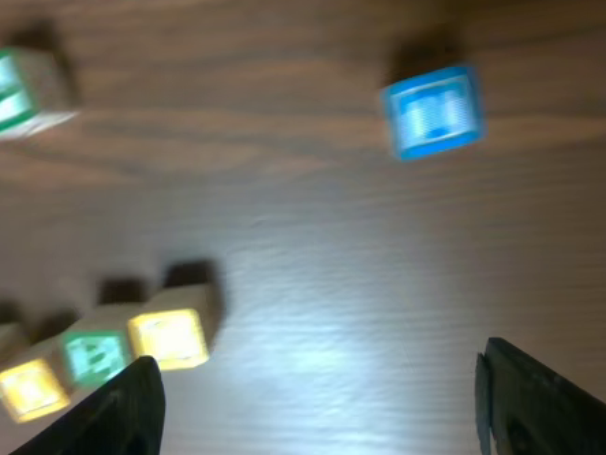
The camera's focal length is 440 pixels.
In the picture from the camera on the wrist, what's the up/down difference between the blue-topped cube near (430, 101) and the gripper's direction line?
[A] down: 43 mm [B] up: 43 mm

[B]

How far forward until the jaws are level with the yellow block near (27, 384)?
[A] 99 mm [B] 160 mm

[A]

Given the gripper's current pointing direction, how far ahead of the fingertips is the blue-topped cube near (430, 101)?
[A] 483 mm [B] 224 mm [C] 48 mm [D] 104 mm

[D]

how do i move the hand so it points straight at the green-lettered cube near (8, 88), left/right and up/down
[A] right: 128 mm and up: 46 mm [B] left: 128 mm and up: 46 mm [C] left: 128 mm and down: 46 mm [D] right: 128 mm and down: 46 mm

[B]

Estimate how far the yellow block near (27, 384) sits to the left or right of the gripper tips.
[A] right: 146 mm [B] left: 146 mm

[B]

How far left/right must the TCP travel to sit in line with the blue-topped cube near (430, 101)?
[A] left: 46 mm [B] right: 46 mm

[B]

What distance along the pointing axis separates the jaws from the green-lettered cube near (8, 88)?
[A] 194 mm [B] 120 mm

[B]

